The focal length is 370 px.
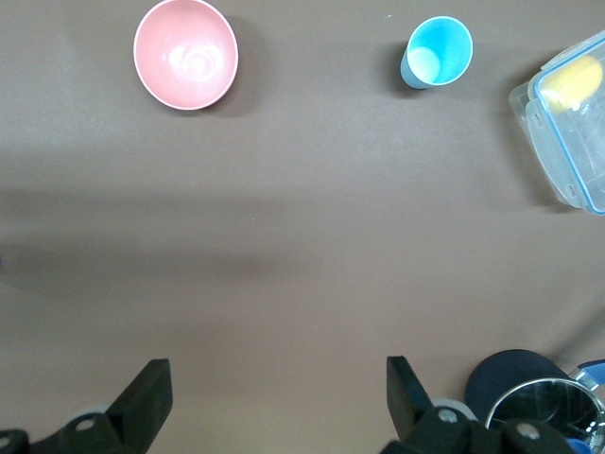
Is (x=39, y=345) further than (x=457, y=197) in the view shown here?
Yes

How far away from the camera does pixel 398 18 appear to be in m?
0.493

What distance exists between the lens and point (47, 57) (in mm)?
517

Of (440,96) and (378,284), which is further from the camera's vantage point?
(378,284)

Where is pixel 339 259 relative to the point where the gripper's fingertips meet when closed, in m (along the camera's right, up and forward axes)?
(0.064, 0.012, 0.397)

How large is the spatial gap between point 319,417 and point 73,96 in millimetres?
633

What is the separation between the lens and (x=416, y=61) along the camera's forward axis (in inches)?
19.66

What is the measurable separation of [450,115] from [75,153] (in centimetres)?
55.2

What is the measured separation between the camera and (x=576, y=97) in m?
0.446

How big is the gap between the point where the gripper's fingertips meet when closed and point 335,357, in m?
0.460

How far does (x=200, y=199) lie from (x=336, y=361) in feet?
1.105

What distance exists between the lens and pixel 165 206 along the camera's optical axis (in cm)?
55.4

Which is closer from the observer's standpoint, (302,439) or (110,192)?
(110,192)

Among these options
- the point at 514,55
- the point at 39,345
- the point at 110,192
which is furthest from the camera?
the point at 39,345

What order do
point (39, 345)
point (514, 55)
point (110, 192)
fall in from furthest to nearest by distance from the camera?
point (39, 345)
point (110, 192)
point (514, 55)

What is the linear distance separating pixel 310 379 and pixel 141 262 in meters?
0.333

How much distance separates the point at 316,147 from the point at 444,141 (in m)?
0.184

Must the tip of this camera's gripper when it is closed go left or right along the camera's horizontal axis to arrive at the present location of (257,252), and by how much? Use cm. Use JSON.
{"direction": "left", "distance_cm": 6.2}

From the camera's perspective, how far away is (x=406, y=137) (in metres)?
0.522

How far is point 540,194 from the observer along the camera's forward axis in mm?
531

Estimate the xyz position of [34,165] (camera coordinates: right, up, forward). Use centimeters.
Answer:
(-40.9, 9.5, 54.8)

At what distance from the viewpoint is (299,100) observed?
1.697 feet

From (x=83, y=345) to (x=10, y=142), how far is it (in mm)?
338

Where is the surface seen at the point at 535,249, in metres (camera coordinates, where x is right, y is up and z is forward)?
(0.348, -0.031, 0.548)

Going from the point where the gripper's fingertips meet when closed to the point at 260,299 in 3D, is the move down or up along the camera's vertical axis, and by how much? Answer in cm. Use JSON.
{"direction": "down", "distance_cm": 5.2}

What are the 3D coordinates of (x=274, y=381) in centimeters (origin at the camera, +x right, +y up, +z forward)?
(-5.0, -25.4, 60.6)

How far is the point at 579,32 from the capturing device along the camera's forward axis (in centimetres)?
48.9
